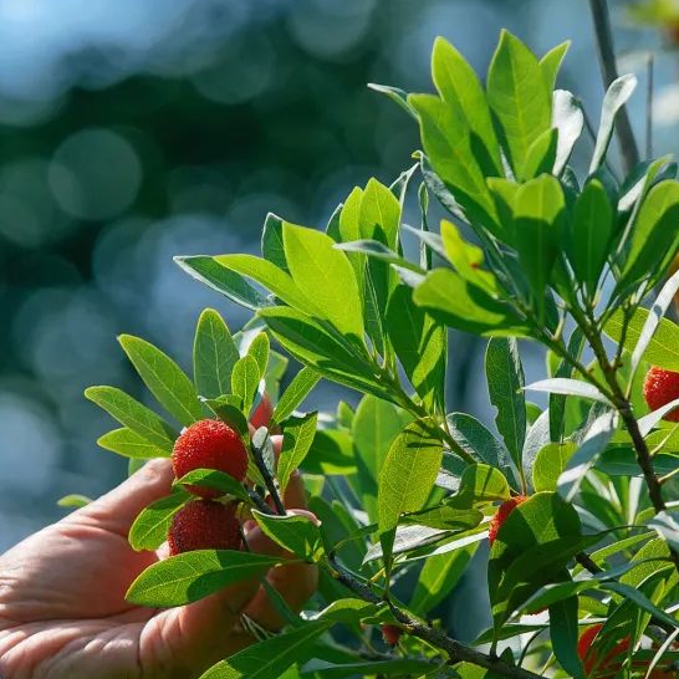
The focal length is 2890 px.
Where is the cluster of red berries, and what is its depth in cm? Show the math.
Position in the image: (207, 506)
Endpoints: (203, 549), (213, 418)
Apparent size = √((213 - 203)² + (549 - 418)²) = 131 px
Actual size ≈ 5.0 cm
Distance from the camera = focal length · actual size / apparent size = 2890 · 5.0 / 131 = 110.3 cm
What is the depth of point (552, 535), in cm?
107.3
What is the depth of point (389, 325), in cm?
110.9
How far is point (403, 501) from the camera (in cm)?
110.7
